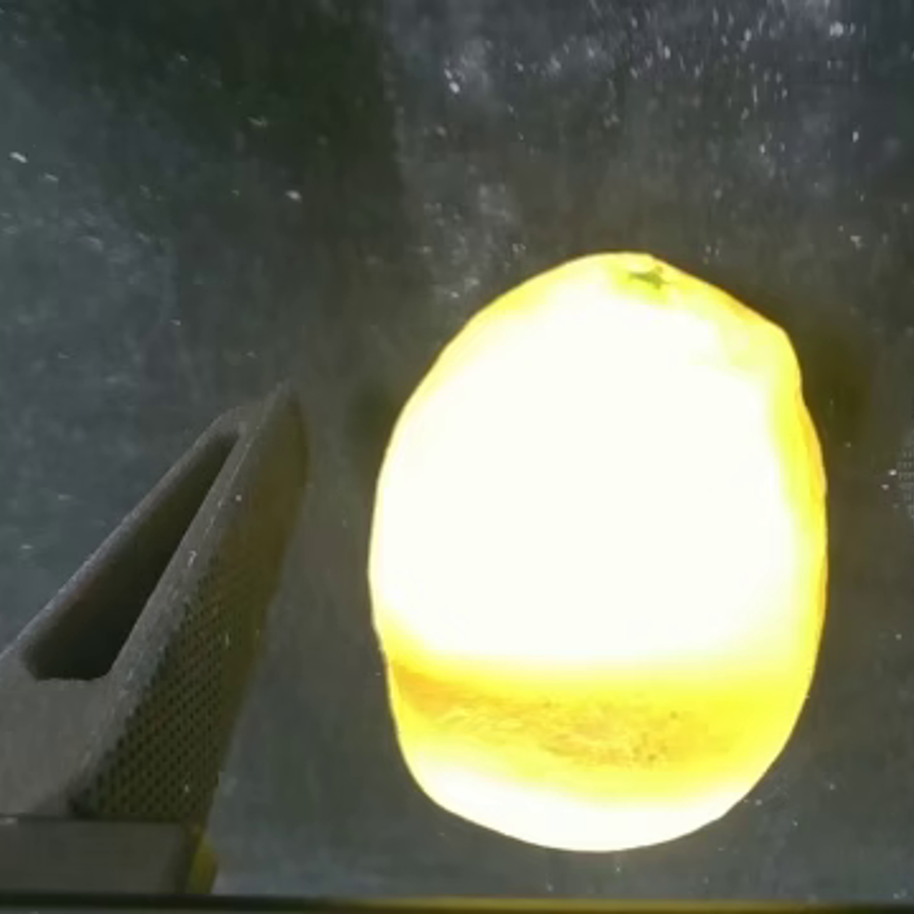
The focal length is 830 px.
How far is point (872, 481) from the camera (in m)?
0.132
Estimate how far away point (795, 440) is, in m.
0.087
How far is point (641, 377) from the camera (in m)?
0.085
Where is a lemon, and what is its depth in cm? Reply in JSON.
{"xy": [600, 529], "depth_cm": 8.4}
